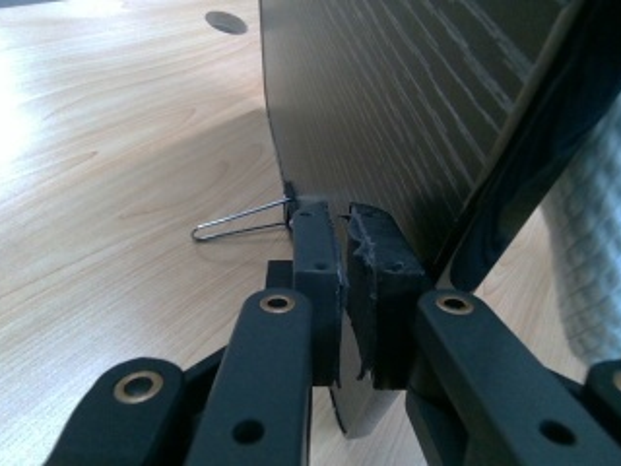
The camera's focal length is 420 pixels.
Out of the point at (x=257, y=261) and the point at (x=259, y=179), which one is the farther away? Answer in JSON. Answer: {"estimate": "point at (x=259, y=179)"}
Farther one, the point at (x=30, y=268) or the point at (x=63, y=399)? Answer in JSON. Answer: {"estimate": "point at (x=30, y=268)"}
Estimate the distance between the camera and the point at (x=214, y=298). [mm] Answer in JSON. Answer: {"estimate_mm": 257}
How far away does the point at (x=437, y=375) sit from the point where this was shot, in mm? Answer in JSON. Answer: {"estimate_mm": 67}
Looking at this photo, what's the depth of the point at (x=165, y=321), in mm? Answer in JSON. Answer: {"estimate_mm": 237}
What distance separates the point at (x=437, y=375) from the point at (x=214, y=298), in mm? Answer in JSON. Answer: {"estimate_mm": 206}
